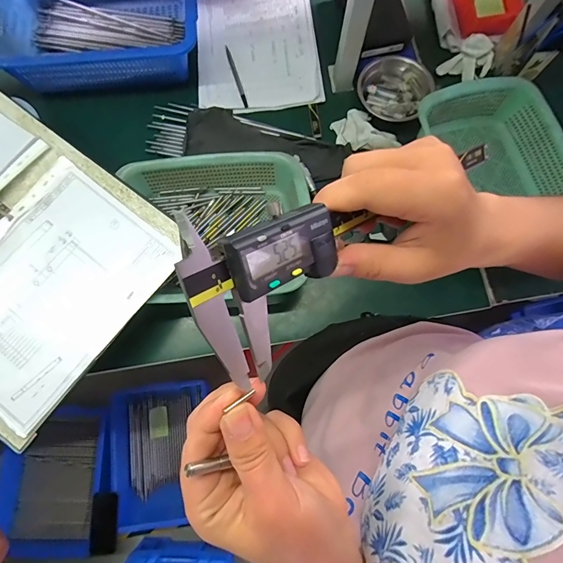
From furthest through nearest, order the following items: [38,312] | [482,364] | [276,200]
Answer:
[276,200]
[38,312]
[482,364]

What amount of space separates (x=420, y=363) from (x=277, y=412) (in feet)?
0.516

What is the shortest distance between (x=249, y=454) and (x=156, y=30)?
73.0 cm

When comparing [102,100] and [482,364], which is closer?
[482,364]

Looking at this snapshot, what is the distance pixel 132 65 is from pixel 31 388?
51.8cm

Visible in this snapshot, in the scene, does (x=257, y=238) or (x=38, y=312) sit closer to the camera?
(x=257, y=238)

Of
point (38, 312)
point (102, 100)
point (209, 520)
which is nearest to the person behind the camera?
point (209, 520)

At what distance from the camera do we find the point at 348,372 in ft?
1.389

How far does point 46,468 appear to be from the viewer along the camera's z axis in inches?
43.91

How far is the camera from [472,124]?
0.627 meters

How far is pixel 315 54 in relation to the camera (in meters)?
0.647

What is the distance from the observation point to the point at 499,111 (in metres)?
0.611

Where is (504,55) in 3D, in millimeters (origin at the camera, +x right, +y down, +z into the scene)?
(394, -399, 629)

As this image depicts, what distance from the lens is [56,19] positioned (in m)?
0.635

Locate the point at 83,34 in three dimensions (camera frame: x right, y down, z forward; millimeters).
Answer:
(-347, -433, 625)

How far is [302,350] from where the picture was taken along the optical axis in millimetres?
482

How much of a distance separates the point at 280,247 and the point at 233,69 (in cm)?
61.9

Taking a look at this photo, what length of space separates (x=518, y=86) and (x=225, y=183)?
492 millimetres

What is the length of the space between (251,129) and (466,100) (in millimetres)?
356

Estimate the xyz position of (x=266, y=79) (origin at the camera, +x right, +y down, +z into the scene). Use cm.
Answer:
(-2.6, -36.8, 64.8)

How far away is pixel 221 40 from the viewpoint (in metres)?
0.661

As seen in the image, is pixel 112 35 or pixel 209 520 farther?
pixel 112 35

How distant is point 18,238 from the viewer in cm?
49.0
